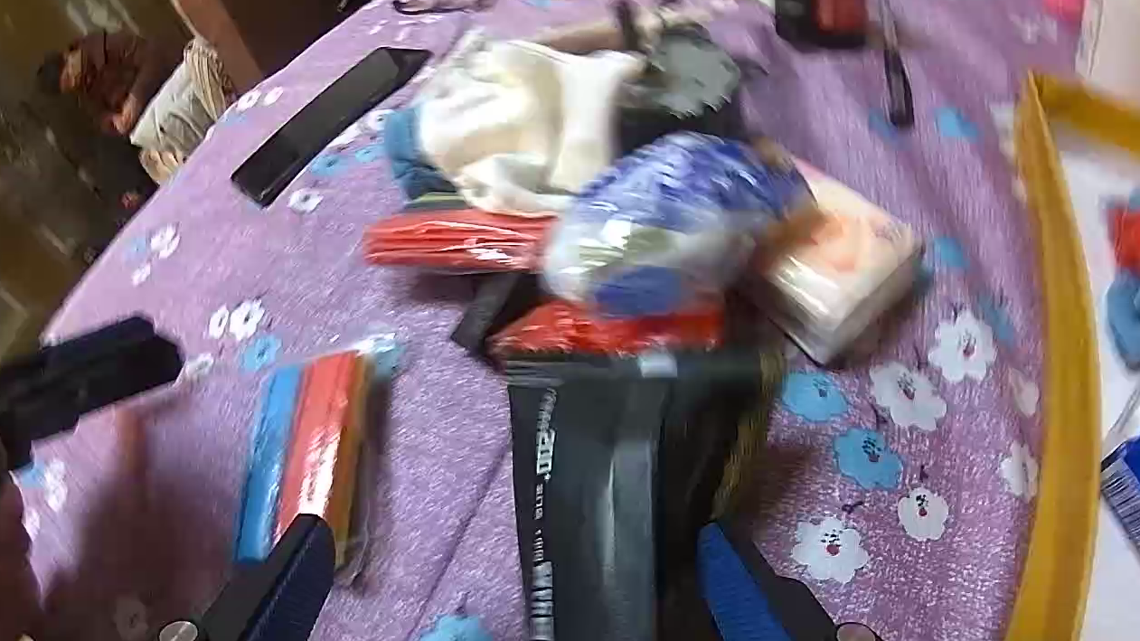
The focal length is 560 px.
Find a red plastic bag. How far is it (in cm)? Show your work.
Position in the image: (559, 327)
Edge pixels: (502, 329), (722, 324)
Apparent size = √((722 - 502)² + (329 - 324)²) = 220 px
Actual size ≈ 6.5 cm
Depth = focal length · actual size / apparent size = 560 · 6.5 / 220 = 16.5 cm
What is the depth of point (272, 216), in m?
0.307
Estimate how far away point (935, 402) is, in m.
0.134
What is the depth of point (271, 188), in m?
0.319
